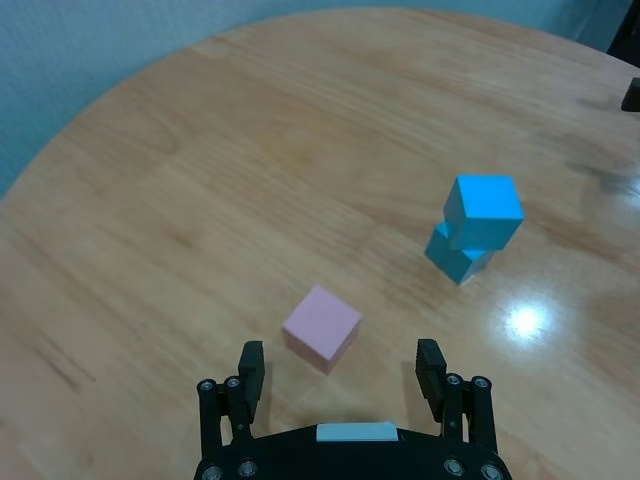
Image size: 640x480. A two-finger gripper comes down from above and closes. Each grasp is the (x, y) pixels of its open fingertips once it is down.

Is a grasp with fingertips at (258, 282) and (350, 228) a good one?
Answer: No

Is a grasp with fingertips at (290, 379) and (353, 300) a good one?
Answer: Yes

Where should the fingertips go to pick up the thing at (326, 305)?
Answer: [[285, 310], [362, 364]]

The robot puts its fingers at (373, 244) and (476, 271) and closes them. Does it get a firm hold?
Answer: No

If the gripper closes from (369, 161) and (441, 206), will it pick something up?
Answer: No

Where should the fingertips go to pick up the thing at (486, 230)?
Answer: [[420, 210], [520, 258]]

